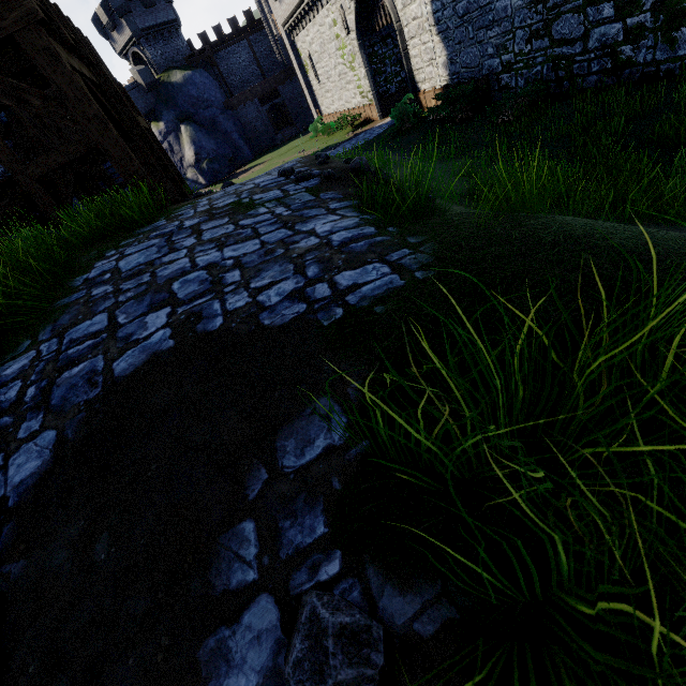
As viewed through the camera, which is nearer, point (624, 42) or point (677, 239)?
point (677, 239)

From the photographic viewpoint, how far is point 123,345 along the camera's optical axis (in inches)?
92.5

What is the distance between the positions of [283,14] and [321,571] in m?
39.4

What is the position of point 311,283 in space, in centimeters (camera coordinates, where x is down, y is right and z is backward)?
(-39, -21, -225)

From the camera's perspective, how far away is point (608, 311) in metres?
1.47

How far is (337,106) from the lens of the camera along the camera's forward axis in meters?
30.1

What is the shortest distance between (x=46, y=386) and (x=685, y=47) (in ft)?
51.4

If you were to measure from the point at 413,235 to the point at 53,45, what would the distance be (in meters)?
6.13

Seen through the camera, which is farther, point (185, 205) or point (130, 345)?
point (185, 205)

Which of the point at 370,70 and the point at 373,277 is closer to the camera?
the point at 373,277

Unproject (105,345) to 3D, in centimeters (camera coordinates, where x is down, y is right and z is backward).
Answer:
(2, -167, -241)

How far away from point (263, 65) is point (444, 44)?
3618 cm

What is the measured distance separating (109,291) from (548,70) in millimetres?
16866

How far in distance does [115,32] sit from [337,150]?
110ft

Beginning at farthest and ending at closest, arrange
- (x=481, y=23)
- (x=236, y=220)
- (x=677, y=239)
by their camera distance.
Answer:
(x=481, y=23), (x=236, y=220), (x=677, y=239)

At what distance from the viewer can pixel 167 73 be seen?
36.4m

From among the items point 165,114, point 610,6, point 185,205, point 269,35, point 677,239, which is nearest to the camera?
point 677,239

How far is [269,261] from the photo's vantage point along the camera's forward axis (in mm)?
2691

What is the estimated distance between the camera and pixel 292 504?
4.26 feet

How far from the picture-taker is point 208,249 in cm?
318

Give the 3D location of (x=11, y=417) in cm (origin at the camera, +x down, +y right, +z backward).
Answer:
(48, -213, -220)

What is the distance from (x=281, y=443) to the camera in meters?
1.49

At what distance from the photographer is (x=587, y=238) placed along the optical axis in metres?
2.03
